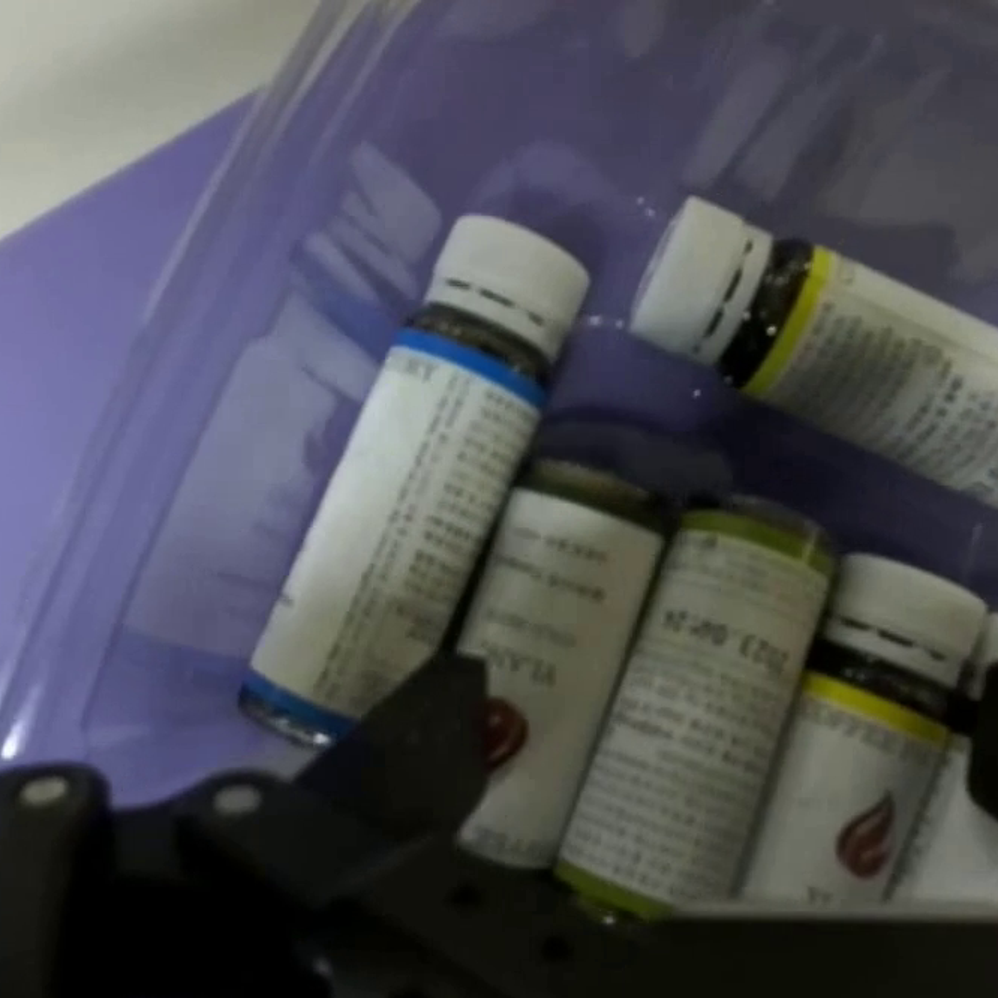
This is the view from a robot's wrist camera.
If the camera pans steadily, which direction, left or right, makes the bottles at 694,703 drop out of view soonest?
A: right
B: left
B: left
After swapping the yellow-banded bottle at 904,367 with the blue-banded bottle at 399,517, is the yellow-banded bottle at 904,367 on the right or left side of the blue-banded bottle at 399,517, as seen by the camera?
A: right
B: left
B: left
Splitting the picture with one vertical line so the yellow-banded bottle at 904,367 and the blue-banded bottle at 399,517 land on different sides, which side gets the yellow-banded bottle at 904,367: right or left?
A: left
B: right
B: right
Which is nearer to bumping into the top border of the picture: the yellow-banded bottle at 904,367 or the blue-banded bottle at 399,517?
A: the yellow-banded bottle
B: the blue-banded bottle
A: the yellow-banded bottle
